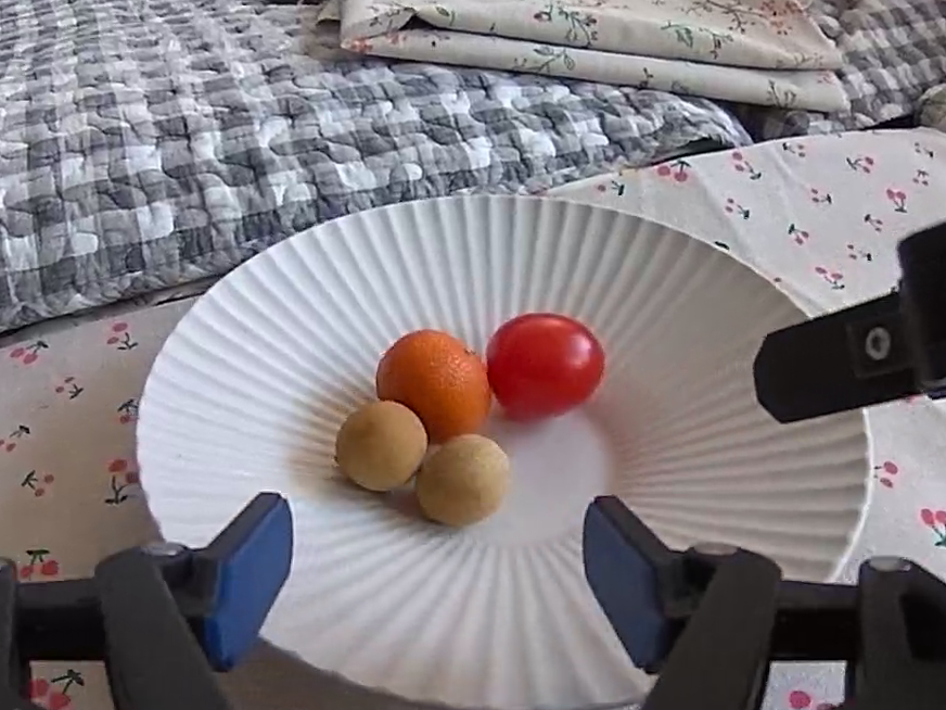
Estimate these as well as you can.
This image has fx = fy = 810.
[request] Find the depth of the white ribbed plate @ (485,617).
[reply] 18.9 cm
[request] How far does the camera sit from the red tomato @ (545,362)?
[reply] 24.8 cm
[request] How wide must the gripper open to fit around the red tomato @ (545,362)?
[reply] 3.6 cm
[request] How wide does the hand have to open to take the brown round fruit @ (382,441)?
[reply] 2.6 cm
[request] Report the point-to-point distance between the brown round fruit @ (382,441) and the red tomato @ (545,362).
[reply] 5.6 cm
